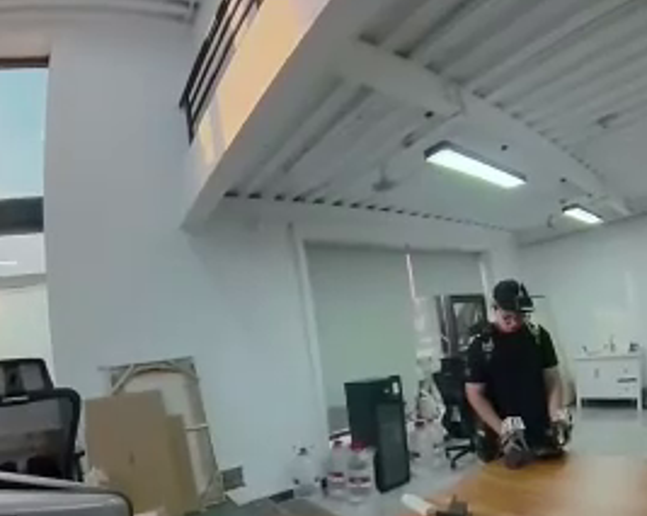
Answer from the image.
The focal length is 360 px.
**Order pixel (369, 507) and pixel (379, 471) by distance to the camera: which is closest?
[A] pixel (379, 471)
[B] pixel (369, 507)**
[B]

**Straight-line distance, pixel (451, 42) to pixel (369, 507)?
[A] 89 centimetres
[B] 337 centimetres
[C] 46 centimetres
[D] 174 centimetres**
[B]

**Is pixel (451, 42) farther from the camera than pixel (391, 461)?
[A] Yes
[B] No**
[B]

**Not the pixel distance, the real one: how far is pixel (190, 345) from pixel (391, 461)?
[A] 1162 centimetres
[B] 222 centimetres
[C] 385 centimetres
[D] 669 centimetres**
[B]

